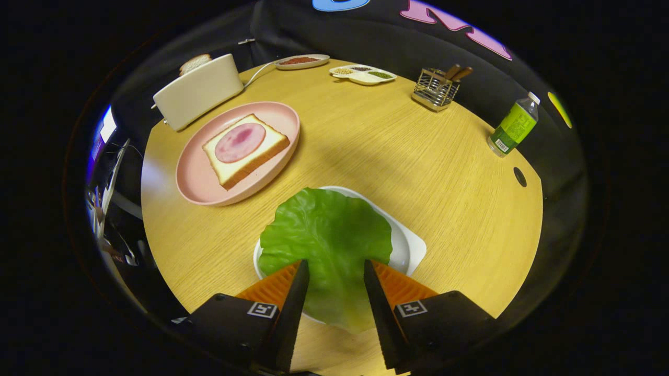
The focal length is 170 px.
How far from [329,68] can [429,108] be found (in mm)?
382

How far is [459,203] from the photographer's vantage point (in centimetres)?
19.1

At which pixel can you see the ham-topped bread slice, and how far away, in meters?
[245, 149], 0.196 meters

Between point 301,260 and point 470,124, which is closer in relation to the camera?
point 301,260

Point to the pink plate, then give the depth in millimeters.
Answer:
(196,180), 195 millimeters

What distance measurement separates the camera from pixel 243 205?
19.4 cm

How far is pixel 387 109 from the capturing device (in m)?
0.28

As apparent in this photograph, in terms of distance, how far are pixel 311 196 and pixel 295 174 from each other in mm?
68

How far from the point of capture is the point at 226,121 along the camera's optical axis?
0.24 m

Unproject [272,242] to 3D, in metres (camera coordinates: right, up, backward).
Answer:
(-0.064, -0.052, -0.148)

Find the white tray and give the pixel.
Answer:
(413, 248)

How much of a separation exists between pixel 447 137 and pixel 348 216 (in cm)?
25.1

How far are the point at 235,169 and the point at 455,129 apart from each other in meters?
0.39

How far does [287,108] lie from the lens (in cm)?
22.4

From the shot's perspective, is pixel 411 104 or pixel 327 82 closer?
pixel 411 104

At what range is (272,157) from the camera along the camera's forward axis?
211 millimetres

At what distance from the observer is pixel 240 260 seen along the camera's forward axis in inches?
6.31

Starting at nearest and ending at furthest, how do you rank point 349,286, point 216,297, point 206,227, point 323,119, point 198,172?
point 216,297 < point 349,286 < point 206,227 < point 198,172 < point 323,119

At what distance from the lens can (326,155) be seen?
0.755 ft

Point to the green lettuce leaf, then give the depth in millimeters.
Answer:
[326,245], 147 millimeters

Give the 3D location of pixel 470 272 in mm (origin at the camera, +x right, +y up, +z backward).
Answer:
(165, -113, -146)
